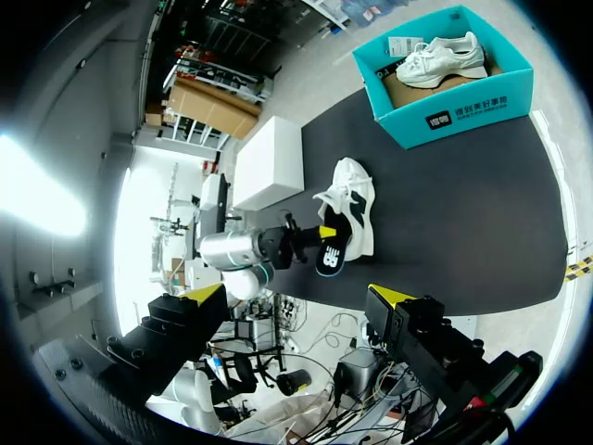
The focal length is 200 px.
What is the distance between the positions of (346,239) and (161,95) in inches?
200.43

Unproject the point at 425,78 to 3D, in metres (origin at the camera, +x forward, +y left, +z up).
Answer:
(0.330, -0.334, 0.367)

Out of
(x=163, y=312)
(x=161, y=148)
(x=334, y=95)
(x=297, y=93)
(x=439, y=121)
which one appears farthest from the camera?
(x=161, y=148)

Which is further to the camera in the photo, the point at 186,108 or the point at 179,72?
the point at 186,108

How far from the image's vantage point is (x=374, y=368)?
0.844 meters

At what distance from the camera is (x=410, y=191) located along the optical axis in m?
0.420

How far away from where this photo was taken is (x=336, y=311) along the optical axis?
145.1cm

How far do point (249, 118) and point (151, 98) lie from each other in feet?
9.260

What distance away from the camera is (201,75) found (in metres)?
2.306

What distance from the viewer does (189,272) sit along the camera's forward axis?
3538mm

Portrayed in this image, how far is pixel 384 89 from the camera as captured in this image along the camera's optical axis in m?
0.449

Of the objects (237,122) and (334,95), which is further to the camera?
(237,122)

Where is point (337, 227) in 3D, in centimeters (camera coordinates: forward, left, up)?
(47.3, -9.6, -2.1)

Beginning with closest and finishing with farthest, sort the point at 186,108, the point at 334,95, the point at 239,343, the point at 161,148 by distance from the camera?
the point at 334,95 → the point at 239,343 → the point at 186,108 → the point at 161,148

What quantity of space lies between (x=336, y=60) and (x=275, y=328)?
3.242 m

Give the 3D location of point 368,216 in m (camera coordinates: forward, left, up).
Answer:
(0.494, -0.184, 0.007)

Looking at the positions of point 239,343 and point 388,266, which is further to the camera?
point 239,343

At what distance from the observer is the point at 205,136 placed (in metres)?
4.119

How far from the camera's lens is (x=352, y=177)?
1.582 ft

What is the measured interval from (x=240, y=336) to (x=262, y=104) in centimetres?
373.3

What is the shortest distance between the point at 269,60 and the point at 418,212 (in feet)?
16.108

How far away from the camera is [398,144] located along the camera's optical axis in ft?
1.469

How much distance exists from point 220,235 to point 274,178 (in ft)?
0.862
